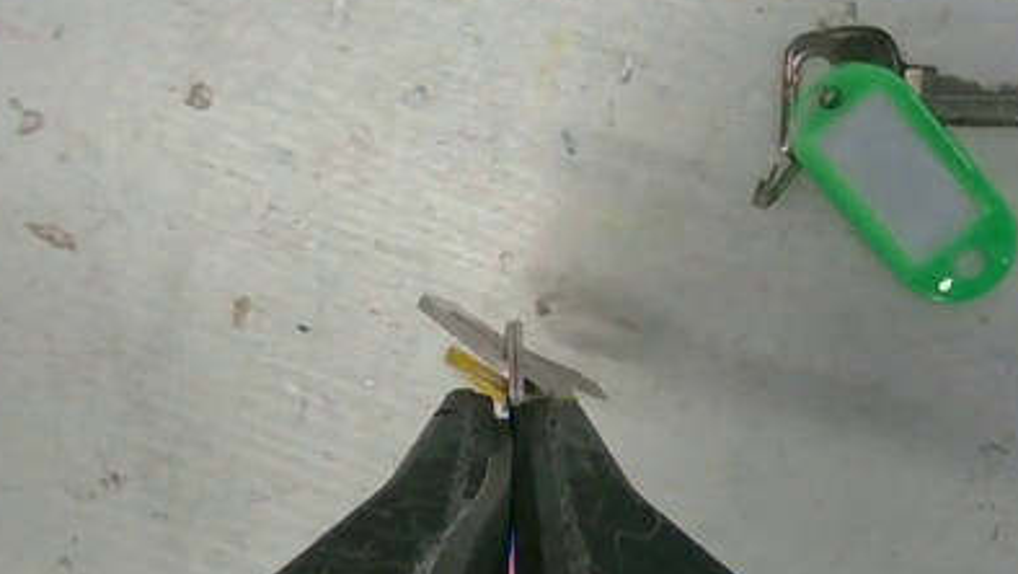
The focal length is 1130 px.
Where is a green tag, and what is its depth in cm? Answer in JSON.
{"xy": [884, 161], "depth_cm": 19.1}
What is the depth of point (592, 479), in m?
0.105
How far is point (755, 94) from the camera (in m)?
0.197
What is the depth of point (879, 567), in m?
0.217
